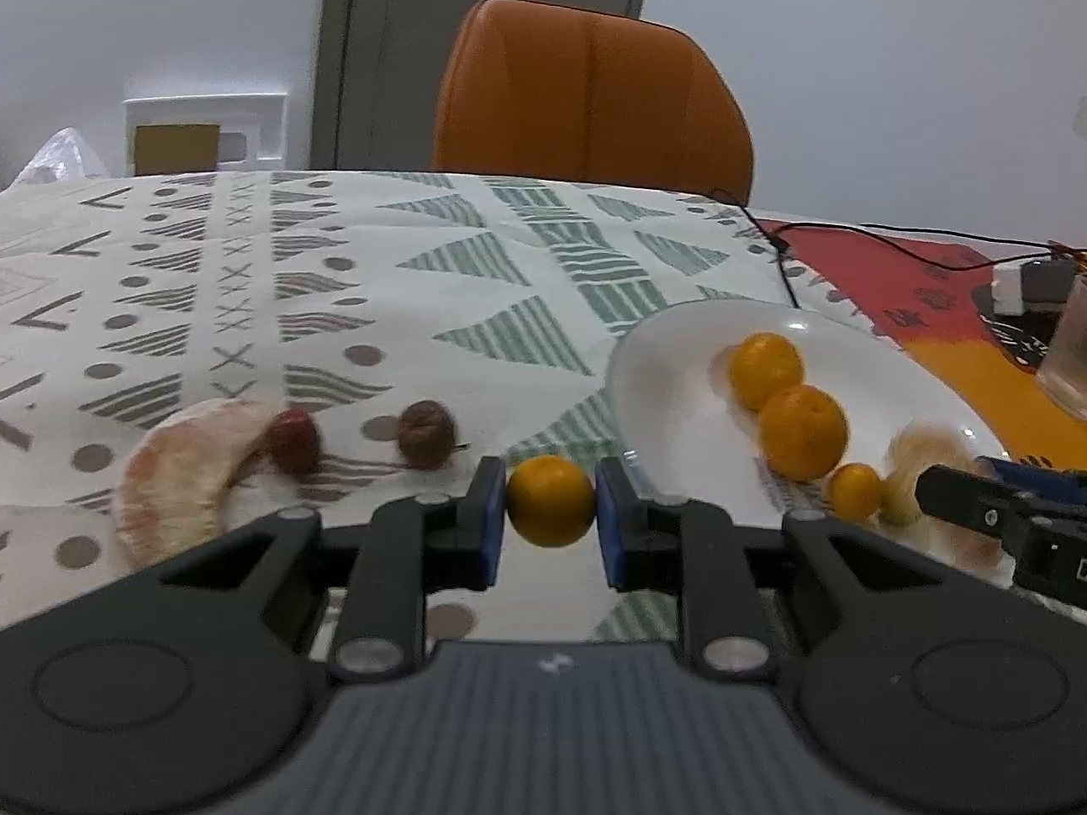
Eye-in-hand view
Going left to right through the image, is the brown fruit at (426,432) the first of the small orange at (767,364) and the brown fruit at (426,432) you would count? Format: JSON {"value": "yes"}
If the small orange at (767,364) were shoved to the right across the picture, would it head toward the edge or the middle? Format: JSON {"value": "the edge"}
